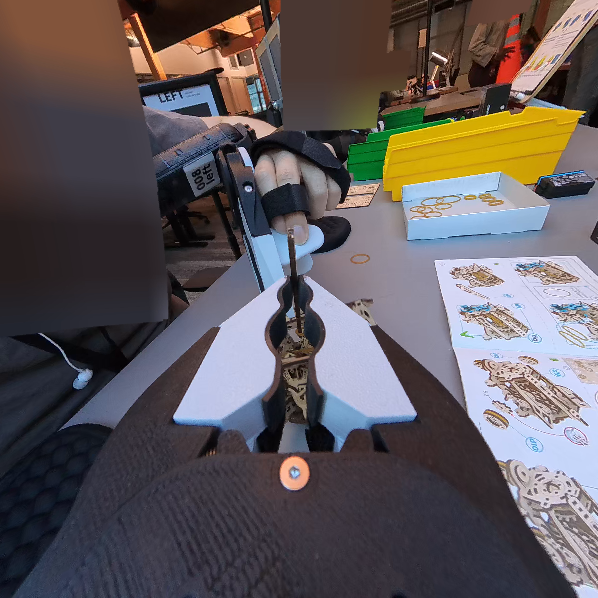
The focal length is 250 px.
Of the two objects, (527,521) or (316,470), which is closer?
(316,470)

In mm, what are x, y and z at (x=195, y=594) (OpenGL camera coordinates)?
(-15, -44, -37)

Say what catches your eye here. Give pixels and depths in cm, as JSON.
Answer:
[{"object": "thin wooden stick", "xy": [292, 258], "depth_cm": 14.2}]

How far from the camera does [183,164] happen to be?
0.212m

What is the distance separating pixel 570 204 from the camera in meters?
0.376

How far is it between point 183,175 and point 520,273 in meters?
0.362

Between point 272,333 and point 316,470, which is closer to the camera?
point 316,470

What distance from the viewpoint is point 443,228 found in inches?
14.49

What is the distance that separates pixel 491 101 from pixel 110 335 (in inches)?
52.02

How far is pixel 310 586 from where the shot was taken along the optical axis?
0.038 meters

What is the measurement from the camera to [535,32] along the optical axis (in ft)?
12.069

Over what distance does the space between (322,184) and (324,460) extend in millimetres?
218

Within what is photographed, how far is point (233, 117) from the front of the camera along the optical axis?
13.95 inches

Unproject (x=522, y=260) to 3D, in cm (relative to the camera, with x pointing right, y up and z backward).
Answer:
(26.4, 4.5, -29.7)

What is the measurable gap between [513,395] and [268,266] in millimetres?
195

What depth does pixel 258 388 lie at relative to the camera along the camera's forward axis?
0.235ft

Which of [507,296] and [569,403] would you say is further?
[507,296]

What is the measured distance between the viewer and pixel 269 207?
0.626 ft
